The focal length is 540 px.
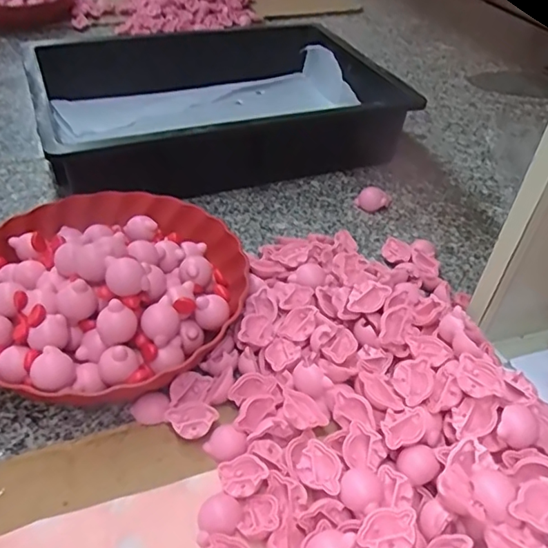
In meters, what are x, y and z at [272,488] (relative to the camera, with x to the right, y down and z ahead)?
(-0.001, 0.140, 0.355)

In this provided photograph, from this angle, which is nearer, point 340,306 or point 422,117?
point 340,306

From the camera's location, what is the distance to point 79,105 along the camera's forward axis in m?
0.714

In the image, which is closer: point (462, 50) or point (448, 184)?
point (448, 184)

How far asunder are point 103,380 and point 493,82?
0.831m

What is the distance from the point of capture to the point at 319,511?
0.338m

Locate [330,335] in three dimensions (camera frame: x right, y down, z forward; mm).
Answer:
(45, 48, 425)

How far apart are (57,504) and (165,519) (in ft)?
0.230

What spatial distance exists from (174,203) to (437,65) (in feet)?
2.121

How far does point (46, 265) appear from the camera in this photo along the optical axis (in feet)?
1.490

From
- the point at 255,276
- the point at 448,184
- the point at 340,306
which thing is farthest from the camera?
the point at 448,184

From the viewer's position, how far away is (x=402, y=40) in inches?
40.95

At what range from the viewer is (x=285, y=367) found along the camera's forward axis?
0.415m

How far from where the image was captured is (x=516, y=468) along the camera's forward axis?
13.13 inches

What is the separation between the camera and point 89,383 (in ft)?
1.285

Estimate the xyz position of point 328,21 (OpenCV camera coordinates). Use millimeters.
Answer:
(111, -516, 1108)

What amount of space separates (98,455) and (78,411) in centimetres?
4.3

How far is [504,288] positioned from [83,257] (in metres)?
0.323

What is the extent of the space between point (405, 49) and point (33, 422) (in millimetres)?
902

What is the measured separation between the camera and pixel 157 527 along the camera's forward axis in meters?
0.341

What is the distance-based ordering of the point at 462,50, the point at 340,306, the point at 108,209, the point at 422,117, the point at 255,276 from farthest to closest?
the point at 462,50, the point at 422,117, the point at 108,209, the point at 255,276, the point at 340,306

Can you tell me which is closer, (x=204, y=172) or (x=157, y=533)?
(x=157, y=533)

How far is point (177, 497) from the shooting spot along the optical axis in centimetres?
35.8
